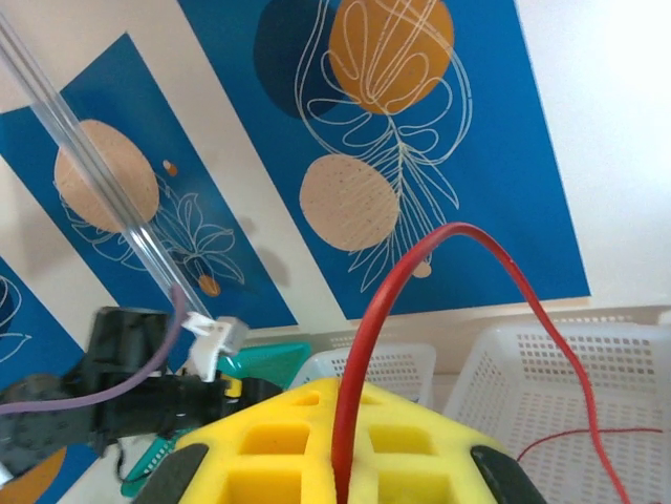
Q1. what is distance of point <234, 143> to the camera
Use metres. No need to be exact. Use a full sentence.
A1. From the viewpoint of this photo, point <234, 143> is 0.69 meters away.

Q2. what depth is point <234, 39> at
Use metres. No need to be exact. Use a full sentence.
A2. The camera depth at point <234, 39> is 0.59 meters.

Q3. Find the depth of point <629, 239>. Use metres. No need to be exact. Use a full sentence.
A3. Point <629, 239> has a depth from the camera of 0.51 meters.

Q4. Which is the far one, point <188, 231> or point <359, 173>? Use a full sentence.
A4. Of point <188, 231> and point <359, 173>, the one with the larger depth is point <188, 231>.

Q5. Can you tell how far point <212, 70> is from the camera in metres? No need to be exact. Use a full sentence.
A5. Measured from the camera, point <212, 70> is 0.63 meters away.

Q6. Is point <109, 250> less than 2 meters out from the lens?
A6. Yes.

